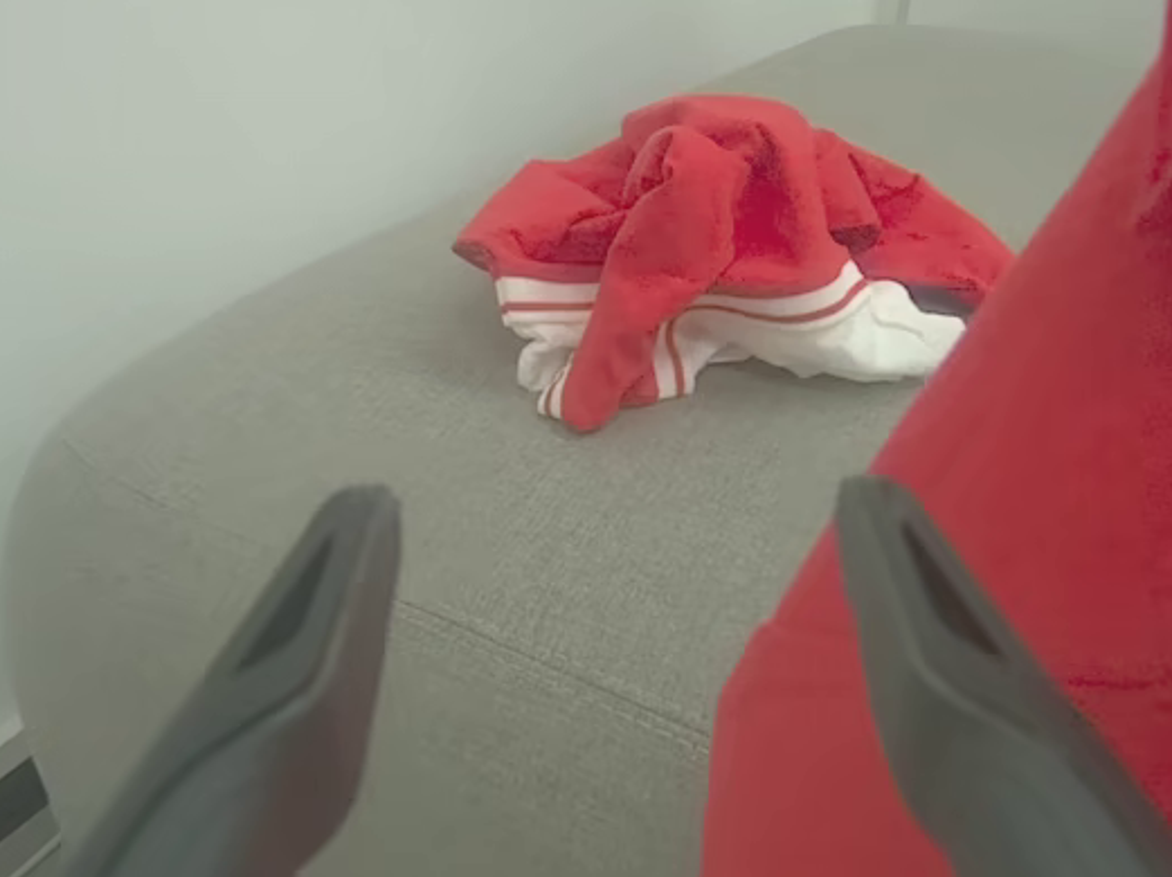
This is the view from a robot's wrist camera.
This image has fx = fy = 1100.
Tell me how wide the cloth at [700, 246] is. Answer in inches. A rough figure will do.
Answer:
4 in
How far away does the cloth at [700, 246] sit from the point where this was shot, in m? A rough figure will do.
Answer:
0.41 m
